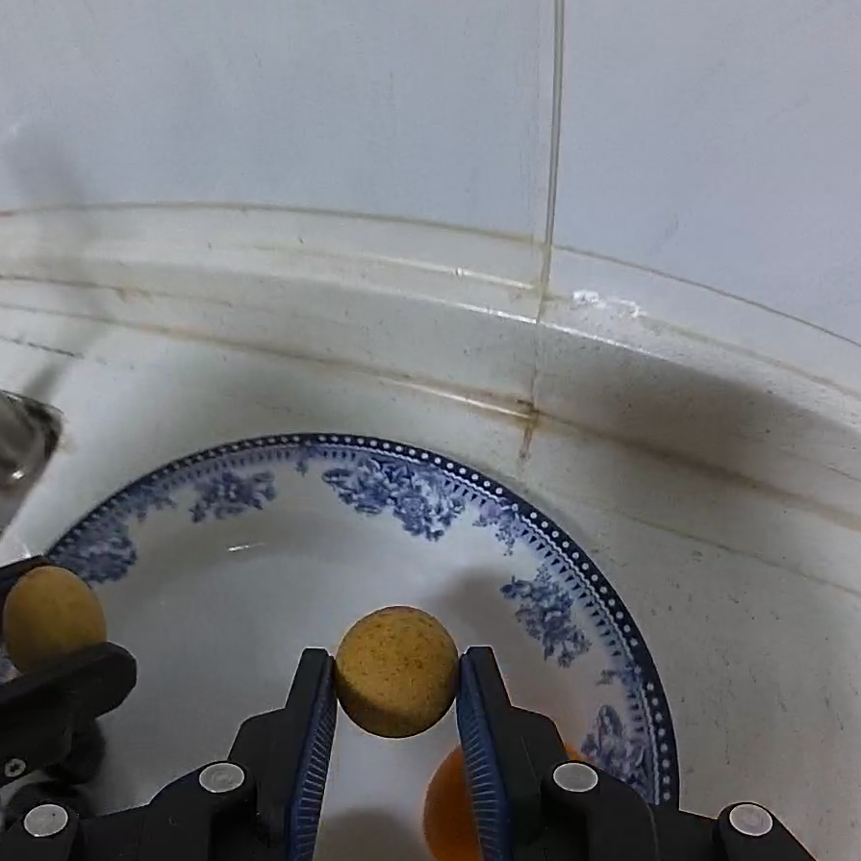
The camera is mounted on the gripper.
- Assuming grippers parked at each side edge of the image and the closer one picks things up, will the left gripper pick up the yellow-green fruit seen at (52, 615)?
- yes
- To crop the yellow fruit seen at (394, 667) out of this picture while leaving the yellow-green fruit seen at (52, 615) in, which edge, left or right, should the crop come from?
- right
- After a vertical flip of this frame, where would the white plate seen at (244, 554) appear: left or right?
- left
